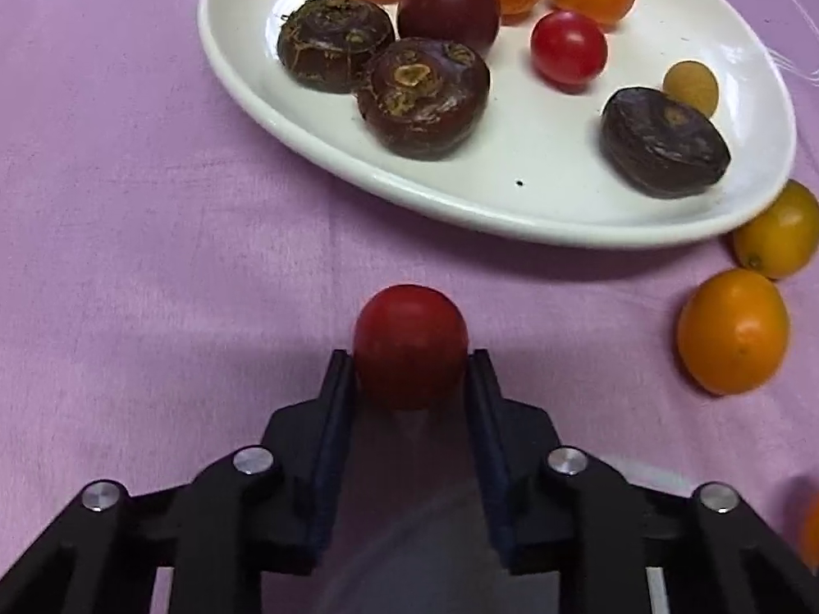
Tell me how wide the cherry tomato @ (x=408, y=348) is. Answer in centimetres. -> 2.7 centimetres
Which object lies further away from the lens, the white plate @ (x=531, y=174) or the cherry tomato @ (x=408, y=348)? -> the white plate
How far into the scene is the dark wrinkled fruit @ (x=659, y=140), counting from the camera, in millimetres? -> 148 millimetres
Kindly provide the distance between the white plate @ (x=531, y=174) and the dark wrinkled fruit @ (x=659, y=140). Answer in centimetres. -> 4.5 centimetres
